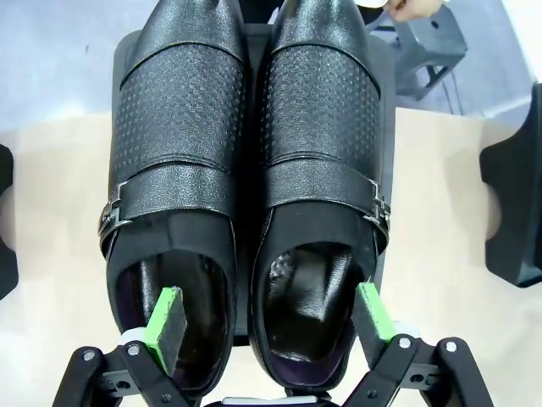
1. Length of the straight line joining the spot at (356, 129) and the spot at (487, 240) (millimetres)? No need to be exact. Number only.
325
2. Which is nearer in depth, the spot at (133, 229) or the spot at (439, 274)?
spot at (133, 229)
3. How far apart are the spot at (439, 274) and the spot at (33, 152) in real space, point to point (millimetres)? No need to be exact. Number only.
511
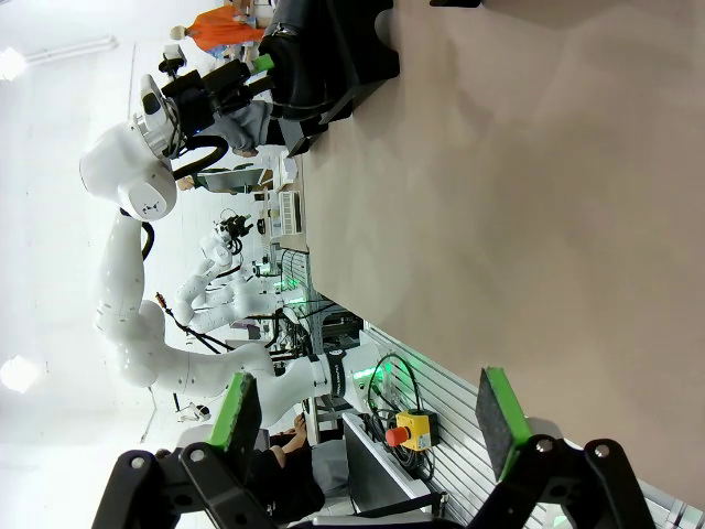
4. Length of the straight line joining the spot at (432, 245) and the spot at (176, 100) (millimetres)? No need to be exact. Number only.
416
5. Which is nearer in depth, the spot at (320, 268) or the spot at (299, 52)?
spot at (299, 52)
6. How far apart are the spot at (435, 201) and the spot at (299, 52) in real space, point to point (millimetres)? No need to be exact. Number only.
292
